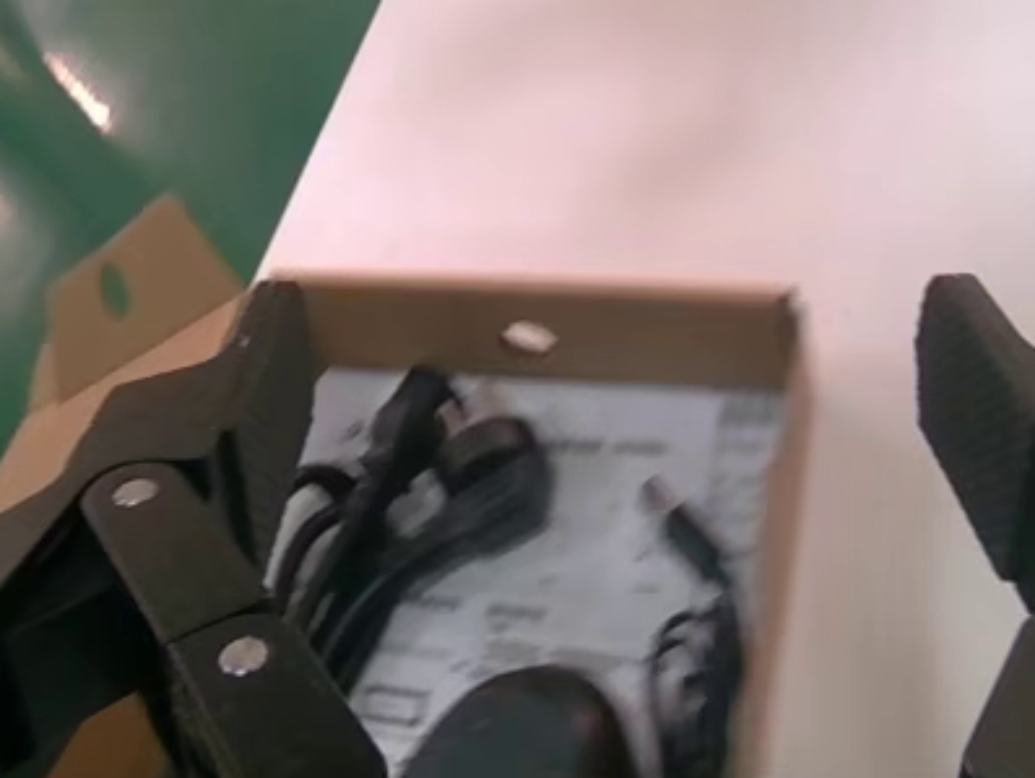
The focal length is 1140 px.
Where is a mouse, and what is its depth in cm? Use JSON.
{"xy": [529, 740], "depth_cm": 28.4}
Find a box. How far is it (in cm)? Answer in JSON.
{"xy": [557, 329], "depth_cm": 34.9}
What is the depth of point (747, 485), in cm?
33.2
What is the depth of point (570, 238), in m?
0.400
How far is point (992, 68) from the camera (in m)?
0.411
